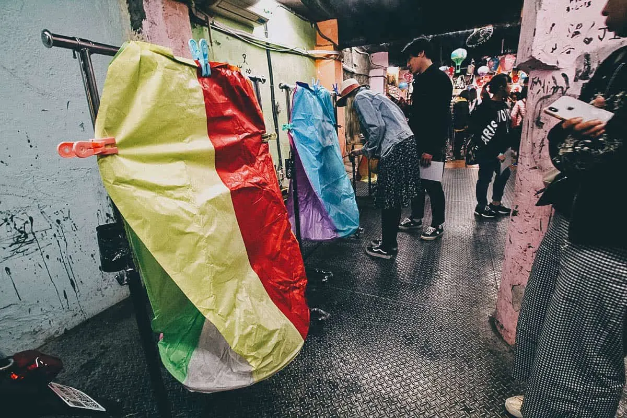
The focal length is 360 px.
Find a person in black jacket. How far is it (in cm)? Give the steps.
Location: (429, 129)
Edge pixels: (425, 37), (429, 239)
Apparent size = sqrt((429 - 425)^2 + (239 - 37)^2) = 202 px
Real size ≈ 181.8 cm
Depth = focal length * real size / apparent size = 360 * 181.8 / 202 = 324.0 cm
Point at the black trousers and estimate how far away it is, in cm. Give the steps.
Location: (487, 178)
Edge pixels: (485, 206), (495, 158)
Apparent size = sqrt((495 - 485)^2 + (206 - 158)^2) = 49 px
Real size ≈ 54.9 cm
Depth = focal length * real size / apparent size = 360 * 54.9 / 49 = 403.3 cm
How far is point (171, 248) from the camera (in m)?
1.416
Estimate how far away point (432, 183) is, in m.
3.484
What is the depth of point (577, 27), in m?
1.632
